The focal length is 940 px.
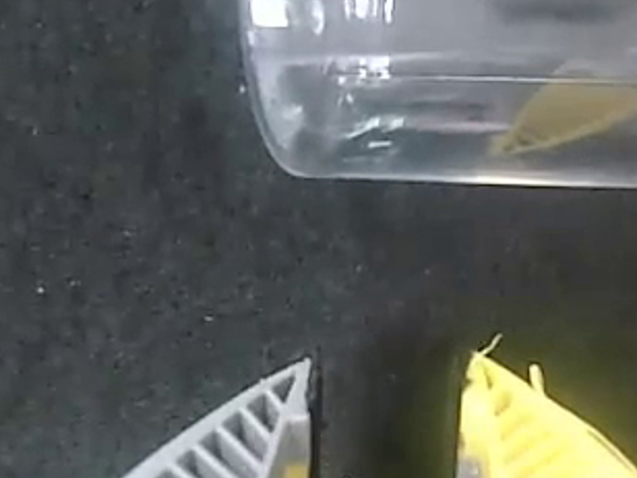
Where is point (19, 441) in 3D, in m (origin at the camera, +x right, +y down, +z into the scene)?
(-0.045, 0.031, 0.148)

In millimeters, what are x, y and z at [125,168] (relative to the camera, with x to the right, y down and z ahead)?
(-29, -11, 149)

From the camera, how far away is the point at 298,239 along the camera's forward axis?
142 mm

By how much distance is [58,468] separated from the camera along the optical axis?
5.77 inches

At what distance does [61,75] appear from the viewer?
152 millimetres

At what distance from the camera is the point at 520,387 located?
11.6 centimetres

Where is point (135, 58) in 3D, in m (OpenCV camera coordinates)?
(-0.028, -0.028, 0.150)

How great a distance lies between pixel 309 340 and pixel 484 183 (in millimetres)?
35

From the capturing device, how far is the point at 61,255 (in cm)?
15.0

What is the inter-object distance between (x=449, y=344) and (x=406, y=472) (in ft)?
0.064

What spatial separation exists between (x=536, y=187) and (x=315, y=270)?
3.5cm

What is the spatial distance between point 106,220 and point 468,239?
0.056 metres

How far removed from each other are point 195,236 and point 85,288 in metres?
0.019

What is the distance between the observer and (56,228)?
150 millimetres

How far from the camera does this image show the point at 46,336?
149 mm

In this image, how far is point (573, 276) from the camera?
13.1 cm

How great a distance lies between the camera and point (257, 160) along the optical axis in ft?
0.473

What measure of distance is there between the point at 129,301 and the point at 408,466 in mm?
49
